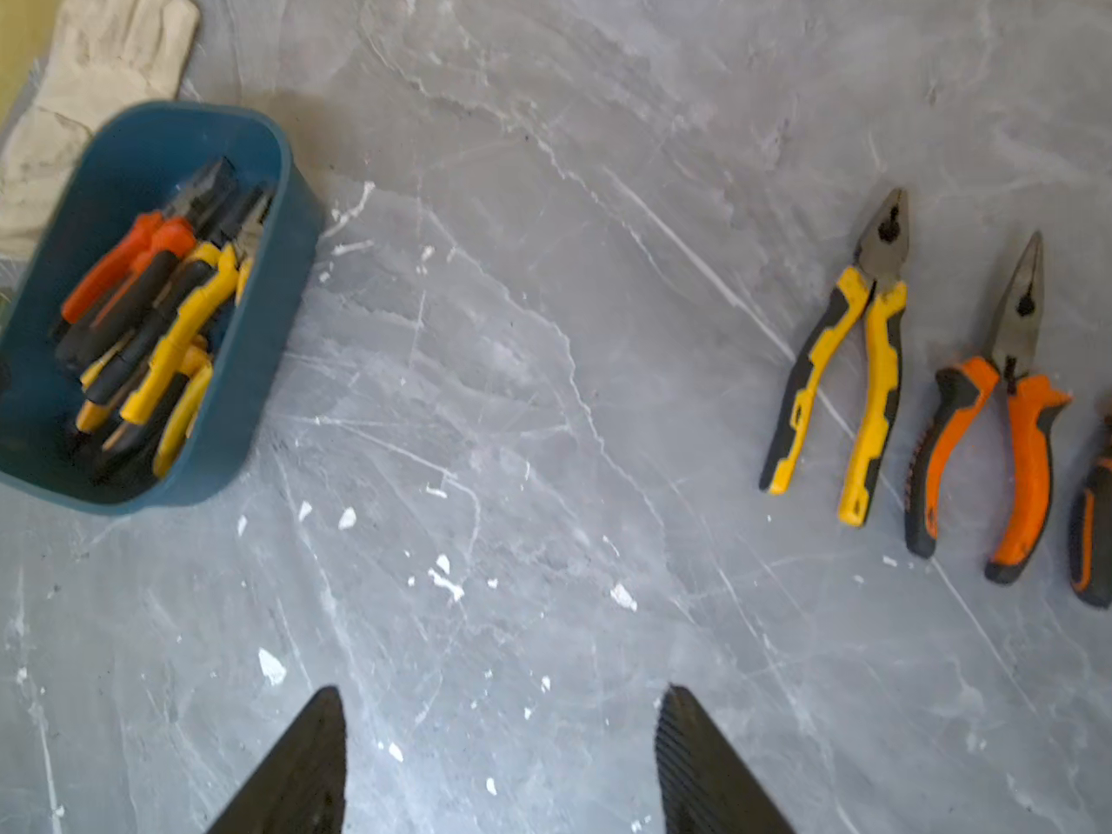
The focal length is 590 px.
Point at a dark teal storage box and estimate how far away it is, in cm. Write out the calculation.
Position in the image: (143, 156)
Edges: (31, 264), (282, 351)
Size in the image = sqrt((282 - 31)^2 + (351 - 264)^2) = 266 px
Physical size: about 16.5 cm
Depth = focal length * physical size / size in the image = 590 * 16.5 / 266 = 36.6 cm
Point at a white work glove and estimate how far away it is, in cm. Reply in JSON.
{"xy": [120, 47], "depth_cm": 48.3}
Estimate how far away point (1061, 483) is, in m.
0.29
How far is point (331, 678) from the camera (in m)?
0.33
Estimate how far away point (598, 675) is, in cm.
30.6
